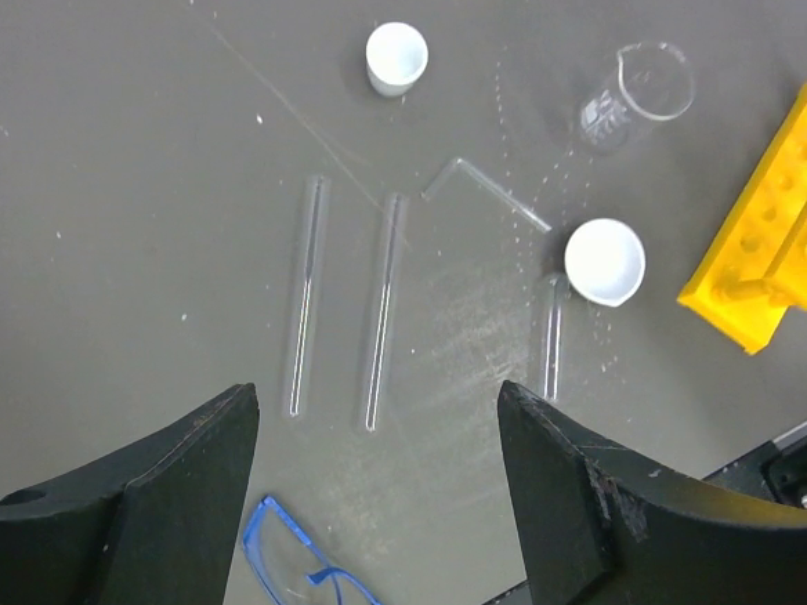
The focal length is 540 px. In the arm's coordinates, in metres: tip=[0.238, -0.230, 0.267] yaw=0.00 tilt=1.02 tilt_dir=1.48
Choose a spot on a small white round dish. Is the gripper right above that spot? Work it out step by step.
Small white round dish: pixel (605, 261)
Where the gripper would land: (331, 401)
Offset right in the image ≈ 0.210 m
Offset up in the image ≈ 0.106 m
Image right, in the arm's axes = (cos(yaw), sin(yaw)) = (cos(0.00), sin(0.00)) = (1.000, 0.000)
Image up, in the arm's axes = (-sin(yaw), cos(yaw)) = (0.000, 1.000)
Move = offset right * image right + offset up * image up = 0.210 * (1.000, 0.000) + 0.106 * (0.000, 1.000) = (0.210, 0.106) m
Target = tip + move = (0.238, -0.230) + (0.210, 0.106) = (0.448, -0.124) m
Length of the move = sqrt(0.210^2 + 0.106^2) = 0.235 m
Lined up (within 0.02 m)? 0.235 >= 0.02, so no
